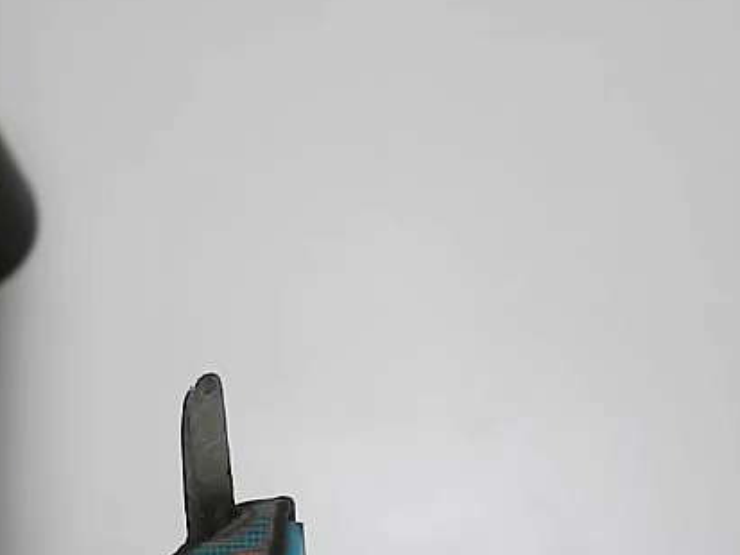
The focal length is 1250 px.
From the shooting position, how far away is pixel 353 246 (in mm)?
319

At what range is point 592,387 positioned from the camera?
0.292 meters

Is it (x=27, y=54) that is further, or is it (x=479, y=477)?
(x=27, y=54)

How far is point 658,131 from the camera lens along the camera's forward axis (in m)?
0.323

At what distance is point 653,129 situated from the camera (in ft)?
1.062

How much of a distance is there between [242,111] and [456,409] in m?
0.106

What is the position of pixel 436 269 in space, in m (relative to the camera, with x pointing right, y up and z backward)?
(0.017, 0.002, -0.313)

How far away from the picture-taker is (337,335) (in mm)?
308

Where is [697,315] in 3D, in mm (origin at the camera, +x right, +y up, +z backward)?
(81, -9, -296)

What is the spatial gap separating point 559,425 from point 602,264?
1.75 inches

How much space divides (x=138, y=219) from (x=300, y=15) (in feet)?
0.258

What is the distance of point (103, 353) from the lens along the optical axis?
1.020ft

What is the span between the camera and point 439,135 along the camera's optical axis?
331mm

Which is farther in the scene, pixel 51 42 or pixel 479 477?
pixel 51 42

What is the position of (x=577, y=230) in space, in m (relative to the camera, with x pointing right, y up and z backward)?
(0.053, 0.012, -0.313)

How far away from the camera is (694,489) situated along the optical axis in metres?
0.277

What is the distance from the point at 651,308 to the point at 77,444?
0.480 ft

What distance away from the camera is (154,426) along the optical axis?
301mm

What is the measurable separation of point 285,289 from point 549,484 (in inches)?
3.30

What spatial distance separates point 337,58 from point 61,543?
0.507 feet
